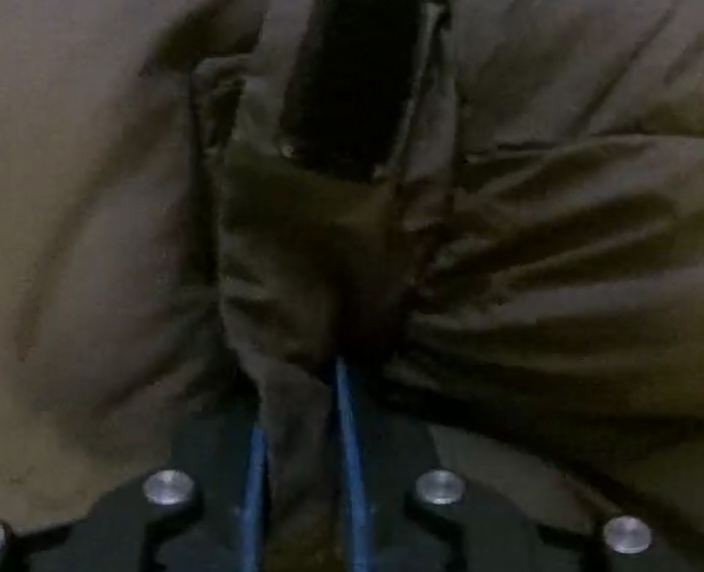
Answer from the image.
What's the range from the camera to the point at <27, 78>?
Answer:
11.3 centimeters.
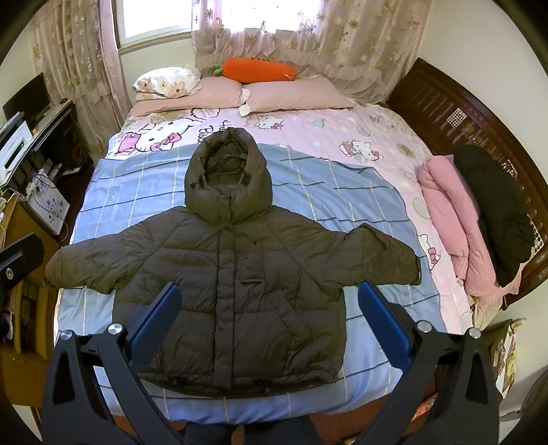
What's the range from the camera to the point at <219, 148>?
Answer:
66.1 centimeters.
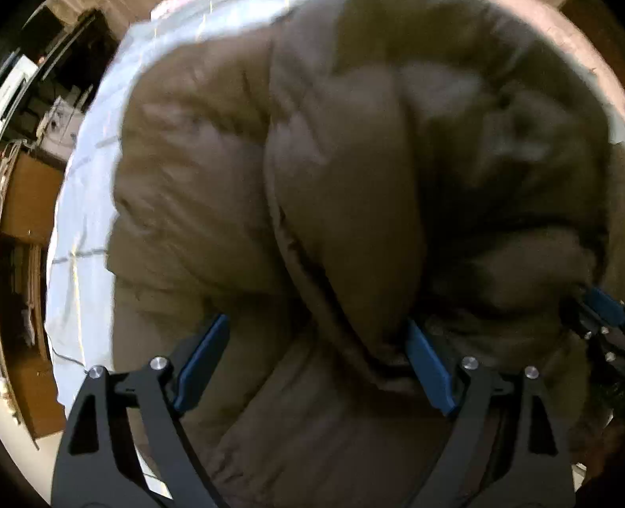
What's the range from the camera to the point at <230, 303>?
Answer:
13.3 centimeters.
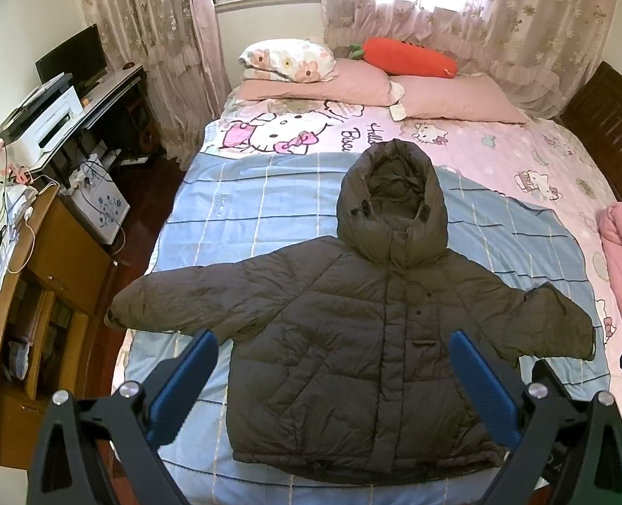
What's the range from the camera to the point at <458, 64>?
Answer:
107.1 centimeters.
